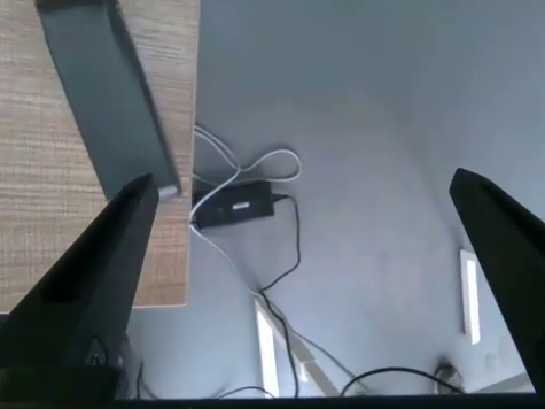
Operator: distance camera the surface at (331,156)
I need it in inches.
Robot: approximately 43.6 inches
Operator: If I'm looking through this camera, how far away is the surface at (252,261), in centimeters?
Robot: approximately 105.6 centimeters
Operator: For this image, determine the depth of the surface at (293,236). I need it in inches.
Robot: approximately 42.9 inches
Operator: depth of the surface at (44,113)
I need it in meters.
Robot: approximately 0.219 meters
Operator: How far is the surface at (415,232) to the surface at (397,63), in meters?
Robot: approximately 0.535 meters
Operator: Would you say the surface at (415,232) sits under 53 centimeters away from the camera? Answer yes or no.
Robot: no
